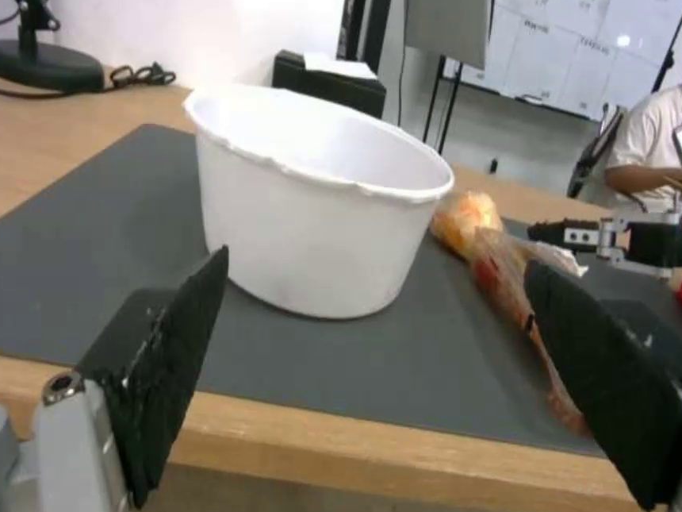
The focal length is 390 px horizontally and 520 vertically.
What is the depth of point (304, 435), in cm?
22.8
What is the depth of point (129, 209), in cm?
36.3
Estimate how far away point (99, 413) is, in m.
0.071
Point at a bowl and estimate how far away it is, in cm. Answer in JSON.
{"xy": [322, 223], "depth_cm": 26.7}
